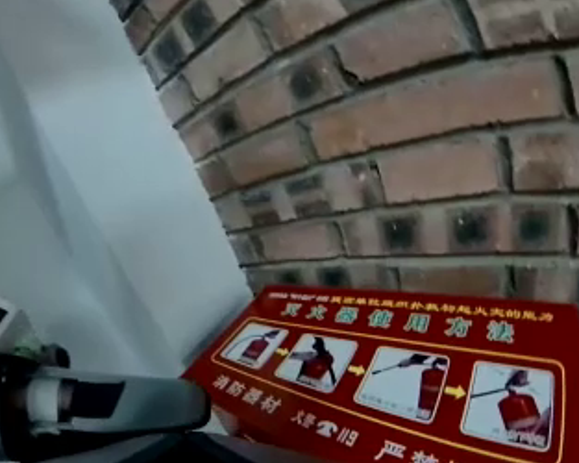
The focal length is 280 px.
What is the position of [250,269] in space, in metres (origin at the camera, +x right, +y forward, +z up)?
(-0.062, 0.458, -0.061)

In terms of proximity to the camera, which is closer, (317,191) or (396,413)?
(396,413)

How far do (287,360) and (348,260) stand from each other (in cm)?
15.6

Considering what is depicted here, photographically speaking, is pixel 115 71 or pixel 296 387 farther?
pixel 115 71

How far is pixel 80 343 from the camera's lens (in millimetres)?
369

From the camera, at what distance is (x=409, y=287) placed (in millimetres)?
343

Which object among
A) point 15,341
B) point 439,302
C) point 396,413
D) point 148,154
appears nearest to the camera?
point 15,341

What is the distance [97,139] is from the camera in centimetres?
29.5

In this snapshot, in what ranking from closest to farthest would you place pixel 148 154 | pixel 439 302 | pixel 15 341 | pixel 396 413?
1. pixel 15 341
2. pixel 396 413
3. pixel 439 302
4. pixel 148 154

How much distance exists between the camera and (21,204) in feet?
1.036

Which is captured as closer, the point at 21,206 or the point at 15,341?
the point at 15,341

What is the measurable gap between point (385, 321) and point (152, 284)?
27.9cm

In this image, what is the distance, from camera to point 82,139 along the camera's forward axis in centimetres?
27.9

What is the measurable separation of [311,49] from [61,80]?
29.0 cm

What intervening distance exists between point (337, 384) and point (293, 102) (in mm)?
280

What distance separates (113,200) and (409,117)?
33.0 cm

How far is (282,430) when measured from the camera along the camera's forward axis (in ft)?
0.626

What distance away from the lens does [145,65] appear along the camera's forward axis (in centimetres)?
35.9

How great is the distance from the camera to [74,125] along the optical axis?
0.899ft

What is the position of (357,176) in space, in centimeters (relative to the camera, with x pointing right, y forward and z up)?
(7.3, 31.8, 5.8)

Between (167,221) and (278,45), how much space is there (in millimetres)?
250

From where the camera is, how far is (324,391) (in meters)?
0.218

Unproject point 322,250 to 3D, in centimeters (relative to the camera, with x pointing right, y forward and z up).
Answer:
(4.4, 37.9, -2.5)
